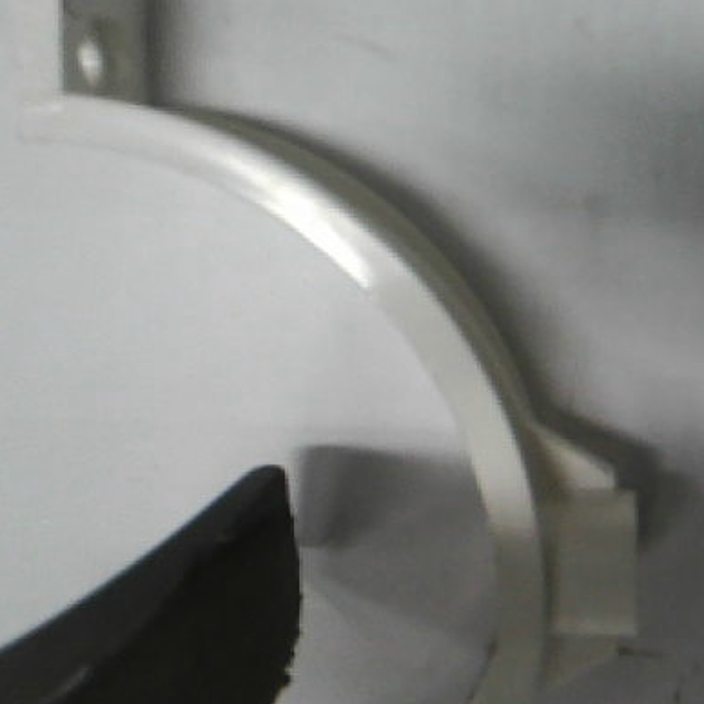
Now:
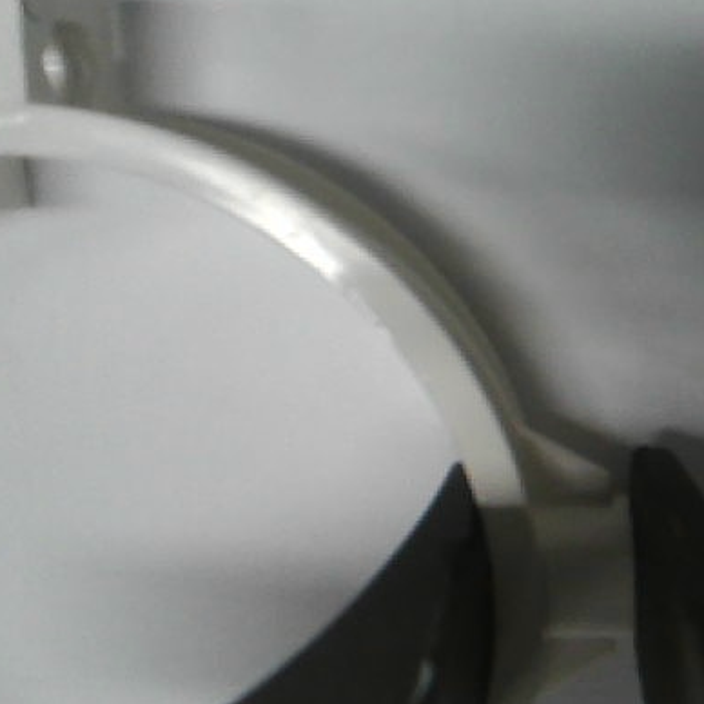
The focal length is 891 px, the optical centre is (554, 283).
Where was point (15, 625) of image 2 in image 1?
out of view
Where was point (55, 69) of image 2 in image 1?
moved
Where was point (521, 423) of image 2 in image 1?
moved
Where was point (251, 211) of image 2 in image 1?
moved
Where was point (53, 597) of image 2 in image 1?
out of view
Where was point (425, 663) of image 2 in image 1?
on the gripper
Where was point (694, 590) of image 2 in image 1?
on the gripper
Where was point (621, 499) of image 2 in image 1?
on the gripper
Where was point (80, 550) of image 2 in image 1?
out of view
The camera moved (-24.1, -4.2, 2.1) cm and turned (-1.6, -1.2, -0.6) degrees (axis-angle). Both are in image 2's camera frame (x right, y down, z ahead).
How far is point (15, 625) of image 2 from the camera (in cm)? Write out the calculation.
Same point in image 1: out of view, so can't triangulate
Depth by eye ≈ 12.9 cm
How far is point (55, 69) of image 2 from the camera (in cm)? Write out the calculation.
Same point in image 1: it moved, so can't triangulate
Depth by eye ≈ 10.6 cm
